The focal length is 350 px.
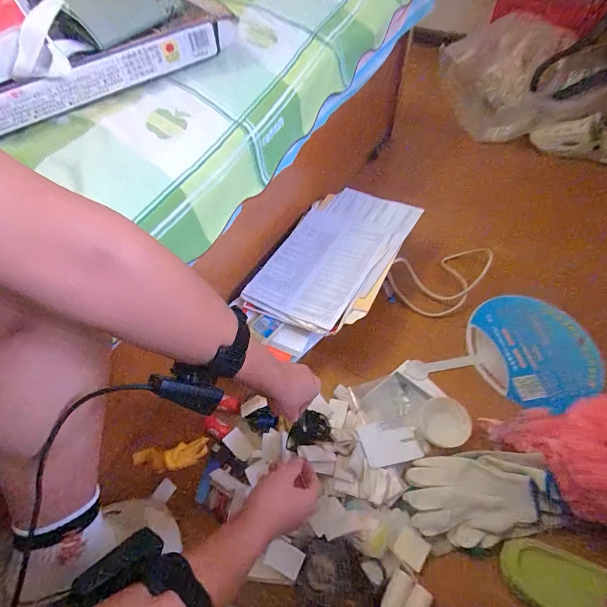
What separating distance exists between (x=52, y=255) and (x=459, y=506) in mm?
624

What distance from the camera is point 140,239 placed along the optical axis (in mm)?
261

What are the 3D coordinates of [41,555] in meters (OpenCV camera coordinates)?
(-0.305, 0.293, 0.410)

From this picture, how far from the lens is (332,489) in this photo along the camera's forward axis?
0.569 metres

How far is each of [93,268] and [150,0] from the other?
1.754ft

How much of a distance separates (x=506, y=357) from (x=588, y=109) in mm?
866

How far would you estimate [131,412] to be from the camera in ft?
2.189

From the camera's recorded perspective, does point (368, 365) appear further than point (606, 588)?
Yes

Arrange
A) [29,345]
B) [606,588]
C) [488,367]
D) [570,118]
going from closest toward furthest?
[29,345], [606,588], [488,367], [570,118]

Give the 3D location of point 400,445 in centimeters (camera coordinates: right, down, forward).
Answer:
(17.6, 25.7, 63.8)

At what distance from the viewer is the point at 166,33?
0.524 m

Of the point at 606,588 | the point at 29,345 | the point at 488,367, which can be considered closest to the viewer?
the point at 29,345

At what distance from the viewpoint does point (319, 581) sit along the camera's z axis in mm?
533

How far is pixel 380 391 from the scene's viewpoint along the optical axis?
2.319ft

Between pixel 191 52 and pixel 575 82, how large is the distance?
117.4 cm

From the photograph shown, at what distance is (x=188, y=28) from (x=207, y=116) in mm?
141

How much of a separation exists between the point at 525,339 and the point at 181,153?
74.7 centimetres

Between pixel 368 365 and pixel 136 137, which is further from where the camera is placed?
pixel 368 365

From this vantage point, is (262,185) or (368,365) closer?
(262,185)

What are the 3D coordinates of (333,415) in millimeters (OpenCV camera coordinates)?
(57, 213, 671)

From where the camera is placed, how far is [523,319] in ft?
2.506

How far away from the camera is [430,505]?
1.824 ft

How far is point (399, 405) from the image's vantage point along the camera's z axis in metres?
0.689
